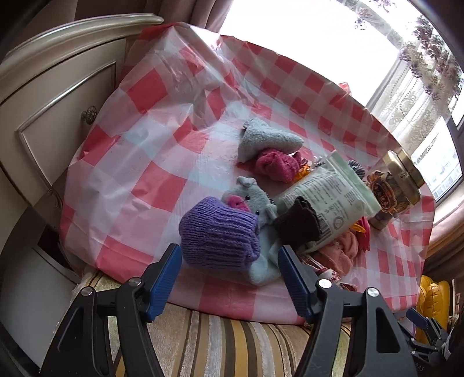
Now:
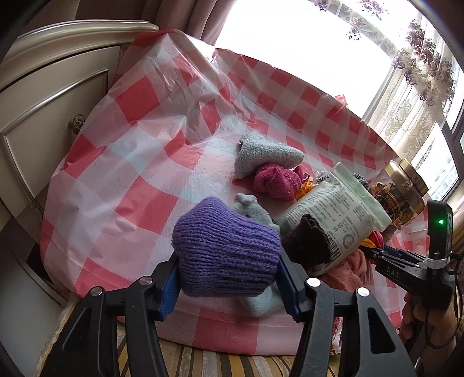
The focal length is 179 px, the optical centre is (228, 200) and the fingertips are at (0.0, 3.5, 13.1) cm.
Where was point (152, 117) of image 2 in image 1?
[161, 106]
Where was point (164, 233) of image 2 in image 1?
[175, 211]
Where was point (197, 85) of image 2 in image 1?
[202, 75]
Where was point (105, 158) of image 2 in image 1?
[120, 146]
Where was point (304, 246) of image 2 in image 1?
[296, 224]
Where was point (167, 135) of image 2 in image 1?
[176, 122]
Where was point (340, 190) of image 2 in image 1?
[333, 176]
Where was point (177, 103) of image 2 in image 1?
[184, 92]
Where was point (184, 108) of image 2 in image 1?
[191, 97]
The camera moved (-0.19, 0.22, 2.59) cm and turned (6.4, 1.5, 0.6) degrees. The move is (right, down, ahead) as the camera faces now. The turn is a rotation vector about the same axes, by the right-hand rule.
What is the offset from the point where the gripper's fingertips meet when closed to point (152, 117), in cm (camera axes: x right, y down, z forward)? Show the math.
In image 1: (161, 106)
Lens distortion: too large to triangulate
Depth ≈ 22.1 cm
Right of the camera ≈ -11.0 cm
Down from the camera ≈ -12.0 cm
From the fingertips = (right, down, depth) − fingertips = (-11.0, -12.0, 22.1) − (0.0, 3.5, 13.1) = (-11.0, -15.5, 9.0) cm
Is that point where the fingertips would close? no
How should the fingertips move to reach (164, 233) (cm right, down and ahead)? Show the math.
In image 1: (175, 211)
Lens distortion: small
Without the rotation = (175, 211) rotated by (-6.4, -1.5, -0.6) degrees = (169, 232)
Disparity in x = 169 − 164 = 5 px, too small to triangulate
Depth ≈ 17.2 cm
Right of the camera ≈ -6.5 cm
Down from the camera ≈ 3.4 cm
From the fingertips = (right, down, depth) − fingertips = (-6.5, 3.4, 17.2) − (0.0, 3.5, 13.1) = (-6.5, -0.1, 4.1) cm
Is that point where the fingertips would close? no
